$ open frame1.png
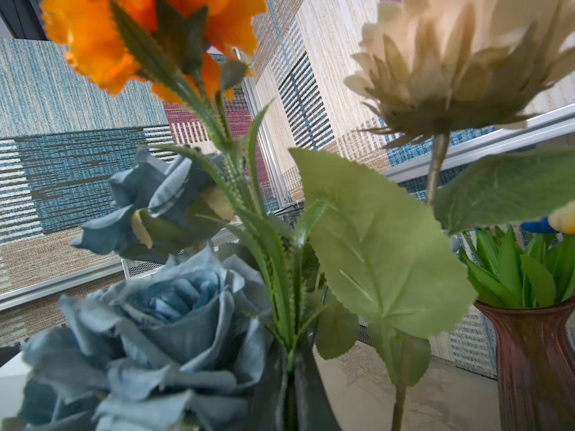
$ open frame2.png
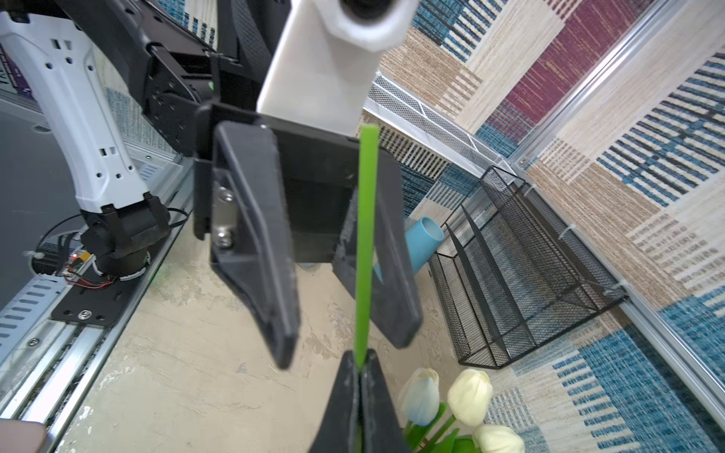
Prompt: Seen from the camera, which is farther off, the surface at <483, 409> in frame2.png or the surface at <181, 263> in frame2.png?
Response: the surface at <181, 263> in frame2.png

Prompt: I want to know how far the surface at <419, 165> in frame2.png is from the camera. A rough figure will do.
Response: approx. 73 cm

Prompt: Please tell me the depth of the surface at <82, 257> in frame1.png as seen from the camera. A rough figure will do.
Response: approx. 58 cm

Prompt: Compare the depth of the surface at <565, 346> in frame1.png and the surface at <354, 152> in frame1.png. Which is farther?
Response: the surface at <354, 152> in frame1.png

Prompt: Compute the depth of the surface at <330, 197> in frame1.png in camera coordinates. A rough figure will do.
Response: approx. 11 cm

